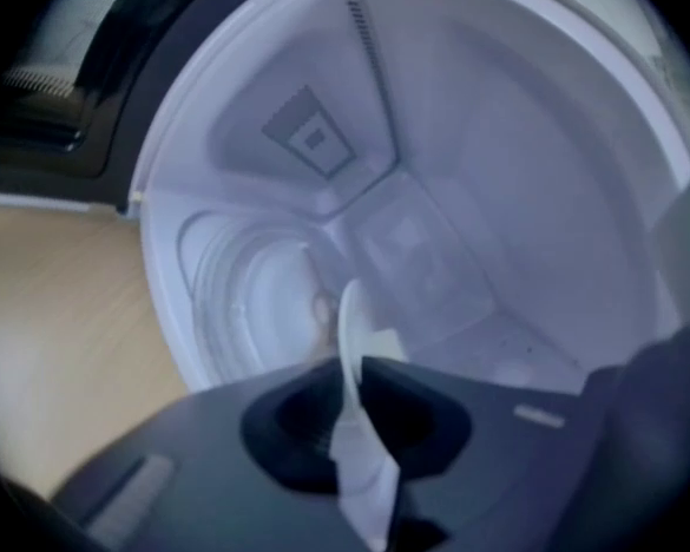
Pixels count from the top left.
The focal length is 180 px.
From this vantage point, how far off is the spot at 229,380?
7.3 centimetres.
which one closer to camera, the spot at 268,182 or the spot at 267,287?
The spot at 267,287 is nearer.
Need depth of the spot at 422,241 from the camera.
The camera is 25.1 centimetres from the spot at 422,241.
How far away from the viewer does the spot at 263,265 sit?
14.3 centimetres, roughly.
Checking: how far is the spot at 184,278 from my camera right now?
Its depth is about 8.2 centimetres.
